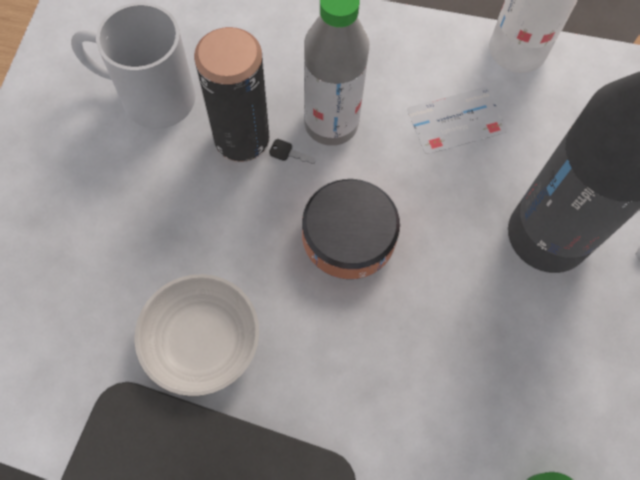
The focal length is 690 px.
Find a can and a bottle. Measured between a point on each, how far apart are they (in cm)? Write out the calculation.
Can: pixel (350, 228), depth ≈ 58.7 cm
Bottle: pixel (334, 72), depth ≈ 54.8 cm
Difference in the image plane ≈ 12.4 cm
Depth difference = 58.7 − 54.8 = 3.9 cm
Total distance = √(difference in the image plane² + depth difference²) = √(12.4² + 3.9²) = 13.0 cm
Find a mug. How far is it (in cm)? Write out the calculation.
Position in the image: (139, 45)
Edge pixels: (110, 12), (175, 123)
Apparent span = √((175 − 110)² + (123 − 12)²) = 129 px
Actual span ≈ 11.4 cm
Distance from the camera = focal length × actual span / apparent span = 690 × 11.4 / 129 = 61.0 cm
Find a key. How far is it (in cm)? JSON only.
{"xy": [287, 152], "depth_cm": 64.9}
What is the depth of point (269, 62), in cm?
69.0
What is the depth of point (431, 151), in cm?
65.6
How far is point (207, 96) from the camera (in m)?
0.557
